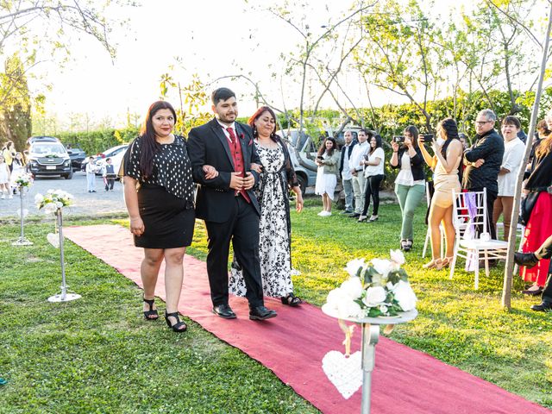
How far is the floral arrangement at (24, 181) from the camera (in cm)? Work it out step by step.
Opposite edges: (13, 181), (32, 181)
True span ~ 32.0 cm
Span in pixels = 32 - 13 = 19 px
Focal length ~ 540 px
Depth = focal length * true span / span in pixels = 540 * 32.0 / 19 = 909.5 cm
